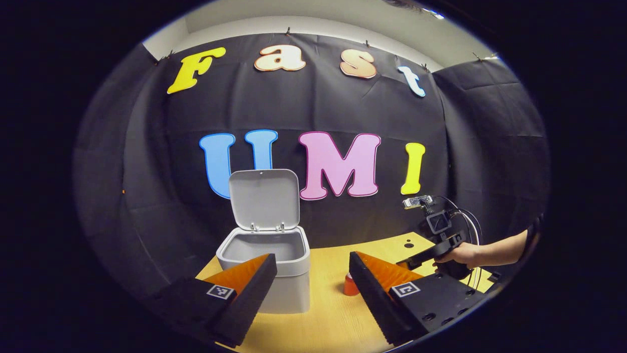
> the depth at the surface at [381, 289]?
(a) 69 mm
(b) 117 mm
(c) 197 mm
a
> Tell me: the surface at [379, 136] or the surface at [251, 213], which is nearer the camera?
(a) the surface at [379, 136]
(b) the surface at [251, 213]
b
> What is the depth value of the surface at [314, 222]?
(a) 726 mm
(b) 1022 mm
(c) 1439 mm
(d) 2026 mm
a
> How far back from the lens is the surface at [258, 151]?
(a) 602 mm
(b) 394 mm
a
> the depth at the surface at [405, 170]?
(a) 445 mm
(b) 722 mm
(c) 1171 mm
b
